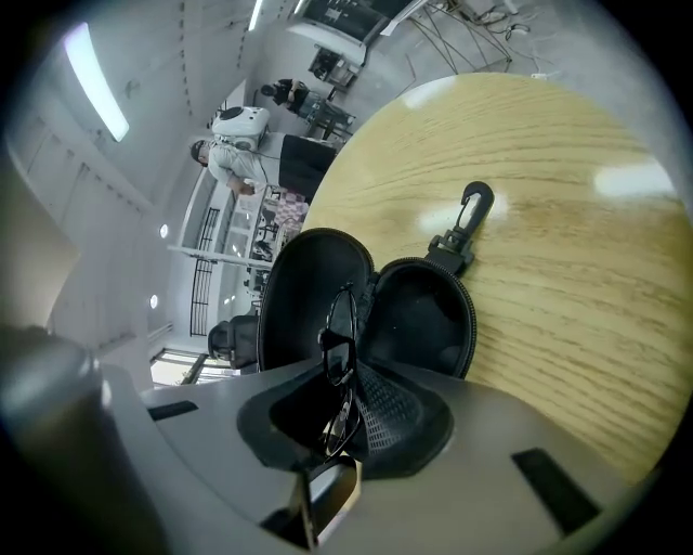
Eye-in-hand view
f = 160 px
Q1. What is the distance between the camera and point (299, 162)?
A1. 108.7 centimeters

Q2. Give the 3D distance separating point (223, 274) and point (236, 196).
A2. 573.9 centimeters

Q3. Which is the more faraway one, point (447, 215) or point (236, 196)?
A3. point (236, 196)

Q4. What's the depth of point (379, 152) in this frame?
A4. 16.8 centimeters

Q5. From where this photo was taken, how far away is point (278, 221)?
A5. 175.7 centimeters

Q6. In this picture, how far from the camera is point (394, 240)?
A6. 13.4 centimeters

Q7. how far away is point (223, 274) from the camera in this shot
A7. 619.0 centimeters

